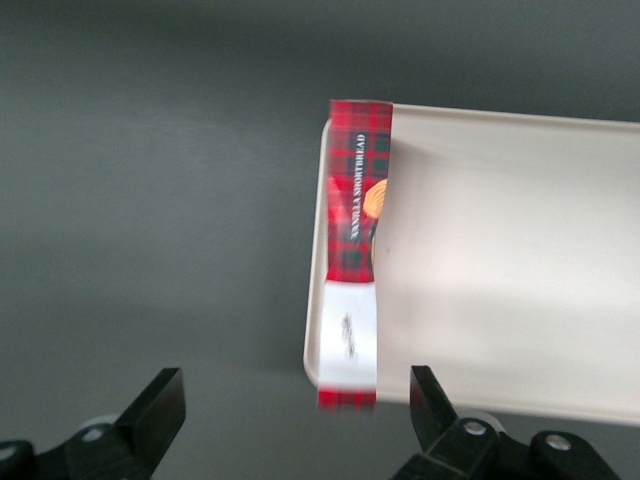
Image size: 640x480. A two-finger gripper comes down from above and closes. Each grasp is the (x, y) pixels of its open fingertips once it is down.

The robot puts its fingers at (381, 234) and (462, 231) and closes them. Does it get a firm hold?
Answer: No

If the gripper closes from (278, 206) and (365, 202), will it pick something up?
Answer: No

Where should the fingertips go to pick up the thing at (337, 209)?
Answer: [[312, 256], [385, 260]]

